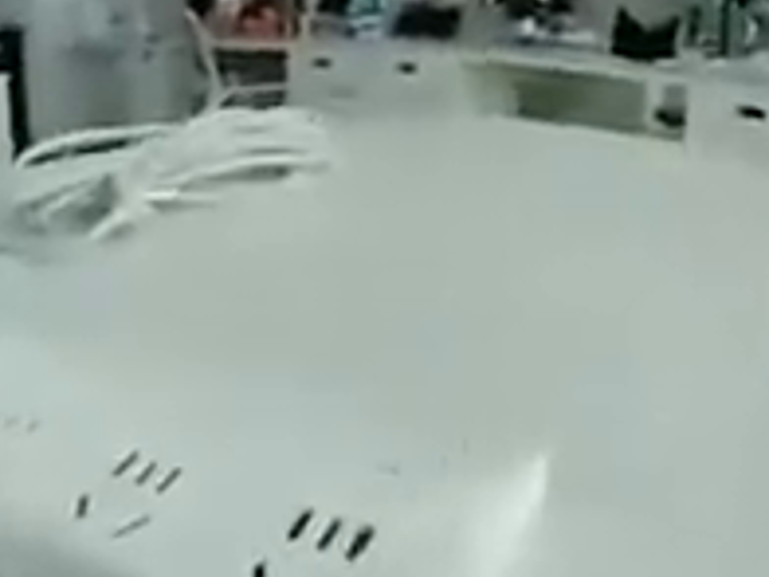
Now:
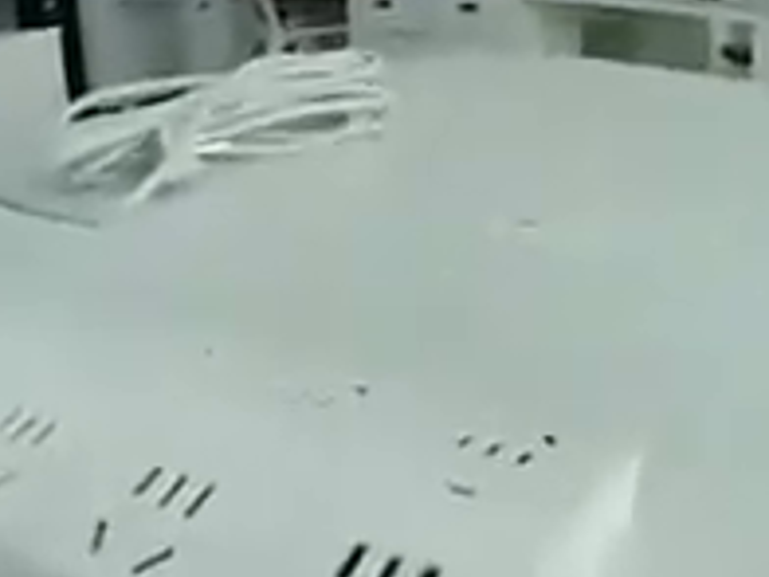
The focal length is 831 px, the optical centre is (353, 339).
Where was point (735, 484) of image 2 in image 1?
[648, 495]
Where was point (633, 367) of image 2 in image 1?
[555, 396]
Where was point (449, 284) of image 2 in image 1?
[386, 323]
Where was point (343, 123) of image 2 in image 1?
[286, 175]
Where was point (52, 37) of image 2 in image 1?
[1, 82]
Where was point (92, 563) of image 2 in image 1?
[76, 529]
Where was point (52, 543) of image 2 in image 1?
[41, 514]
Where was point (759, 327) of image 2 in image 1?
[674, 363]
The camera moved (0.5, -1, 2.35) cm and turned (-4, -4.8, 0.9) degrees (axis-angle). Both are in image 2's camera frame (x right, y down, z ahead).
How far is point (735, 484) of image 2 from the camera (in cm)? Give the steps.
Same point in image 1: (648, 495)
Lens distortion: too large to triangulate
Depth by eye ≈ 19.6 cm
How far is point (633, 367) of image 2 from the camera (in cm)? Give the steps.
Same point in image 1: (555, 396)
Lens distortion: too large to triangulate
Depth by eye ≈ 25.3 cm
